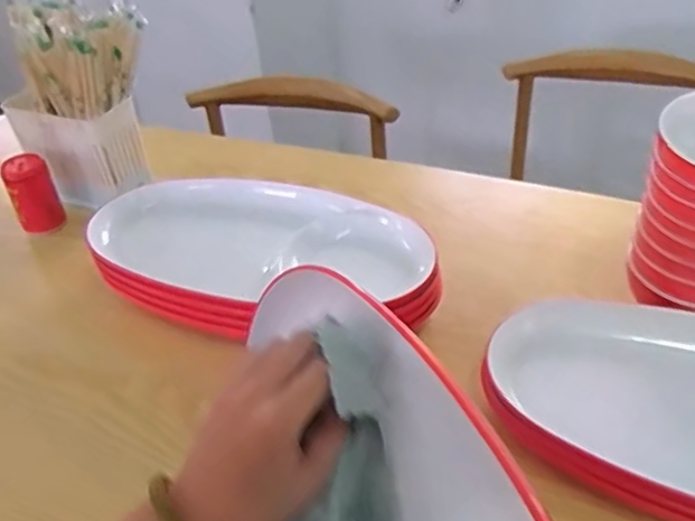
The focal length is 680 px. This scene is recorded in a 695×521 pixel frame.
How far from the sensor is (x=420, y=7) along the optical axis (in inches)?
63.47

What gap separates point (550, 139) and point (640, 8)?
15.83 inches

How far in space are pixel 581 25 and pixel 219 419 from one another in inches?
56.90

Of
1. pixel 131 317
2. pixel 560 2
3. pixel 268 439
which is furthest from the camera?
pixel 560 2

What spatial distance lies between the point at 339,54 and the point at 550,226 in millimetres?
1106

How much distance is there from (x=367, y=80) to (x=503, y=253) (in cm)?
112.7

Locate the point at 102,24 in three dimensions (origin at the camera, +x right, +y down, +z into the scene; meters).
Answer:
(-0.245, -0.236, 0.682)

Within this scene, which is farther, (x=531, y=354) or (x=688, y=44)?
(x=688, y=44)

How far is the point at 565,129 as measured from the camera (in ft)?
4.627

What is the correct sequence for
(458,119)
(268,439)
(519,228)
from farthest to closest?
(458,119)
(519,228)
(268,439)

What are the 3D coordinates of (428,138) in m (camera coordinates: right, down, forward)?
(0.213, -0.321, 1.797)

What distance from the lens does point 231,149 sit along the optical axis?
898 millimetres

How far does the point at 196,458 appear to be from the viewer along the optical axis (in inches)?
16.00

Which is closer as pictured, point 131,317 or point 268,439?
point 268,439

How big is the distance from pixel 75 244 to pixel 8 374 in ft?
0.561

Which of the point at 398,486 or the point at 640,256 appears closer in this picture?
the point at 398,486

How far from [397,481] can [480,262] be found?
0.340 m

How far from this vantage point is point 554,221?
744mm

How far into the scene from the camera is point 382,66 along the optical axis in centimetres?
171.8

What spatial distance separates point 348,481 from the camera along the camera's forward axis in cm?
44.1

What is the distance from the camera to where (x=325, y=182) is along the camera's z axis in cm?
82.1

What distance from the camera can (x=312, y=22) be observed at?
165.9cm

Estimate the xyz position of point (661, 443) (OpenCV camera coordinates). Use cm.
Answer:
(23.8, 13.8, 52.0)
